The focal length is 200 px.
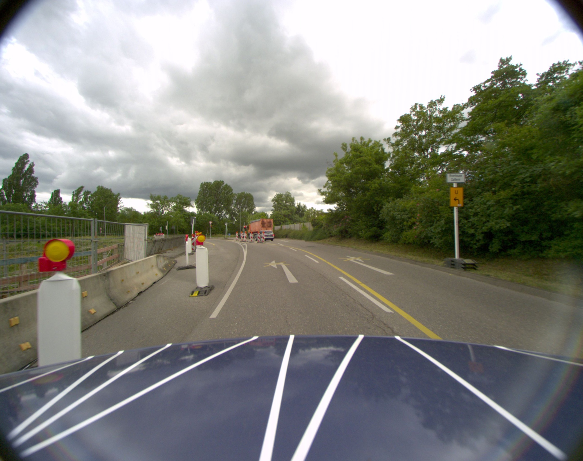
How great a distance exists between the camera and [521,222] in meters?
6.05

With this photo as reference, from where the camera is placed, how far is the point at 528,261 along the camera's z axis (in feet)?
20.2

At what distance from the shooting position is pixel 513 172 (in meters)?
6.47

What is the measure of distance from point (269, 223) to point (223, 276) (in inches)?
1212

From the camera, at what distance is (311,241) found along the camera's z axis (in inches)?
1002

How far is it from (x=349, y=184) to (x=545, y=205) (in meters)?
11.0

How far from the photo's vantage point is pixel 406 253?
11.4m

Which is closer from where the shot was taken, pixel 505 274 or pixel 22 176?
pixel 505 274

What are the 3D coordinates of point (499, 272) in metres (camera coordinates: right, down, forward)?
(6.51, 1.26, 6.44)

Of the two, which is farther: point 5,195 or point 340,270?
point 5,195

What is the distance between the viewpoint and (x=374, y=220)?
51.5ft

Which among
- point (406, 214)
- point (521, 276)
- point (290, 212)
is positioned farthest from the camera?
point (290, 212)

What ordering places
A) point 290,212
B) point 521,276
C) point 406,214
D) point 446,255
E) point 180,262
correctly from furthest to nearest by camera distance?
point 290,212 > point 180,262 > point 406,214 > point 446,255 > point 521,276

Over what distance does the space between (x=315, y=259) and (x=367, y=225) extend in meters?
6.78

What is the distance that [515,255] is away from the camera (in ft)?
20.8

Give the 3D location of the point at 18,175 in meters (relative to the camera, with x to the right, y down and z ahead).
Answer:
(-90.16, -18.66, 67.42)

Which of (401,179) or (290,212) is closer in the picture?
(401,179)

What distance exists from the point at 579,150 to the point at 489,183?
78.2 inches

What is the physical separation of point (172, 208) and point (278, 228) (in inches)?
2078

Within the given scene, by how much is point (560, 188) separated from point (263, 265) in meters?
9.78

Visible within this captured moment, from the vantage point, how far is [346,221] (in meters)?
21.0

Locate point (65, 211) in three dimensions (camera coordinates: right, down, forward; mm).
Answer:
(-55862, -5313, 50248)

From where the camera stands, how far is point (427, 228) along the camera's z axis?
327 inches
